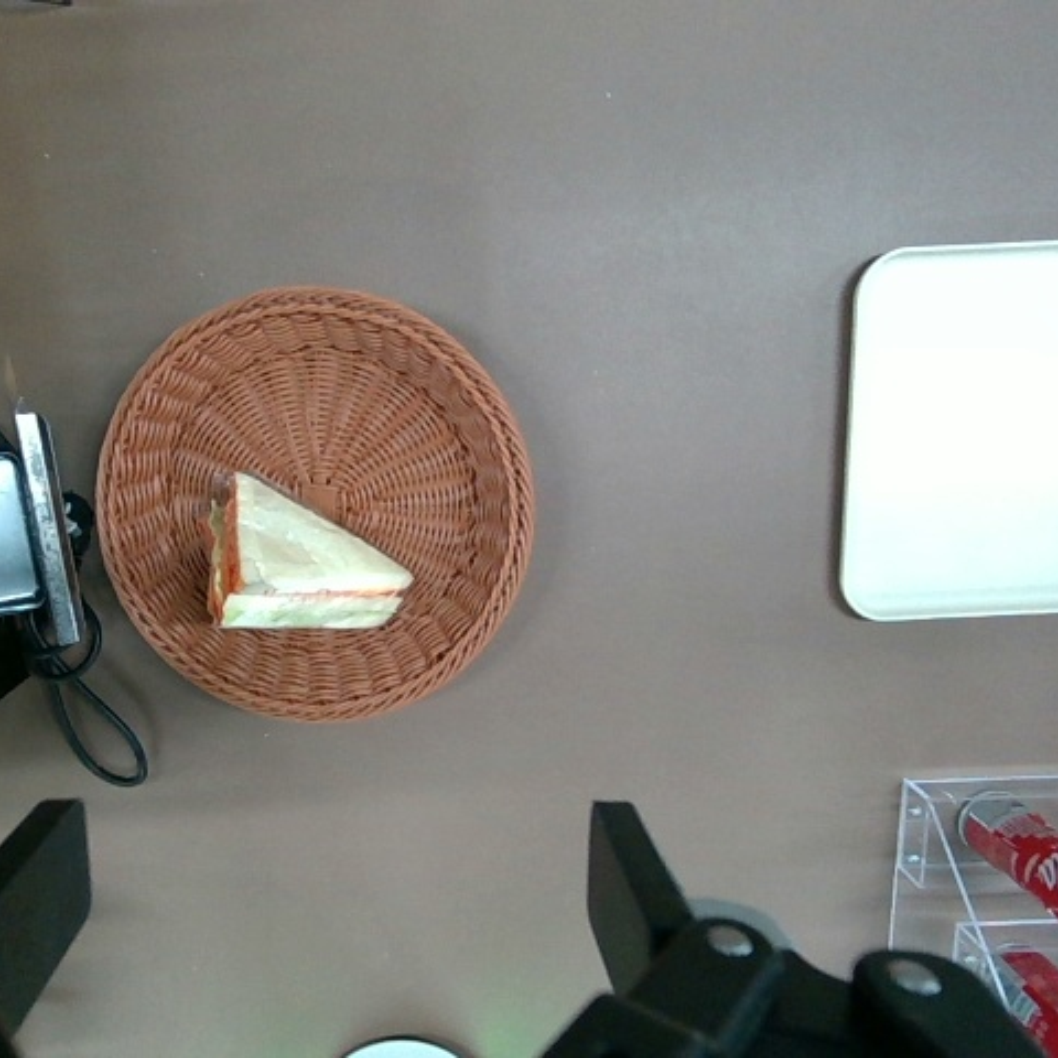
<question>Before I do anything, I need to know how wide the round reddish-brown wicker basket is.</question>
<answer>28.9 centimeters</answer>
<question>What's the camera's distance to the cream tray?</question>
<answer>60.7 centimeters</answer>
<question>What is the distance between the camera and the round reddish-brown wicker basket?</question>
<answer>59.1 centimeters</answer>
